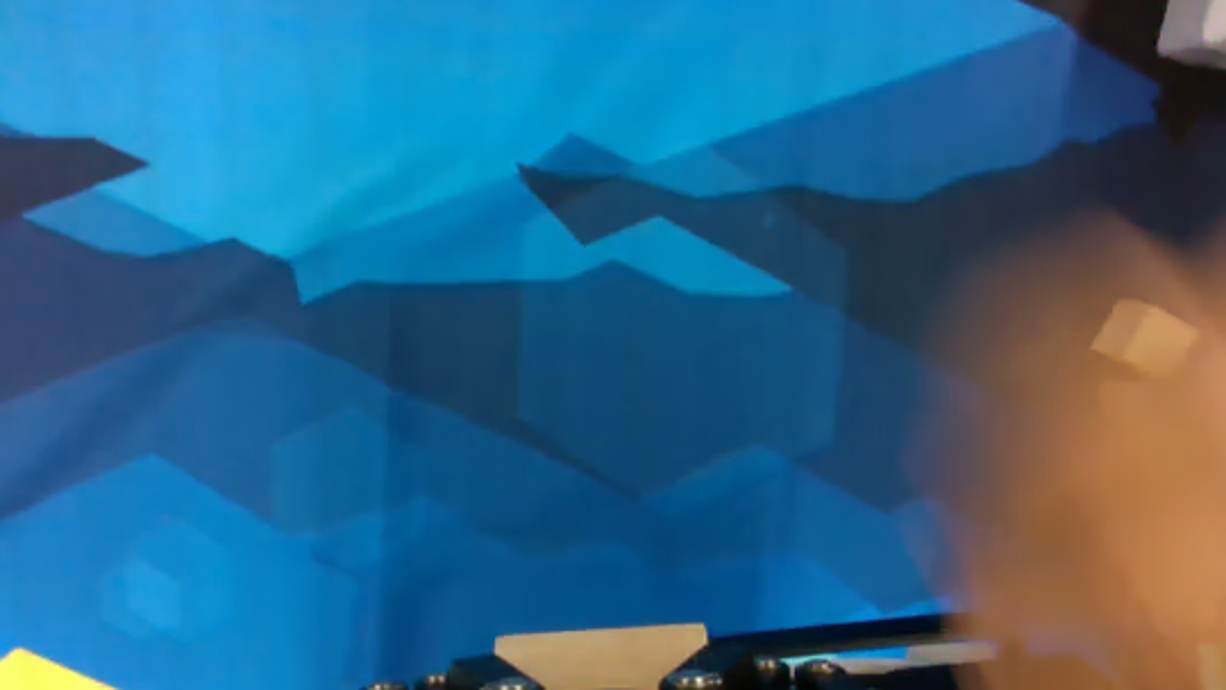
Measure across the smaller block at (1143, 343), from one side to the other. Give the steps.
True size ≈ 3.2 cm
Edges: (1131, 366), (1163, 308)
Size in the image = √((1163 - 1131)² + (366 - 308)²) = 66 px
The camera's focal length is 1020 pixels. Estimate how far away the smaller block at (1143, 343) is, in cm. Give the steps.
Depth = focal length × true size / size in the image = 1020 × 3.2 / 66 = 49.5 cm
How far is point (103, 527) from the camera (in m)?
0.538
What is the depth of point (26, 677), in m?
0.553
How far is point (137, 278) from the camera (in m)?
0.514
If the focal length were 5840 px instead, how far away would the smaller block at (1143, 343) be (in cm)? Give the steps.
Depth = focal length × true size / size in the image = 5840 × 3.2 / 66 = 283.2 cm
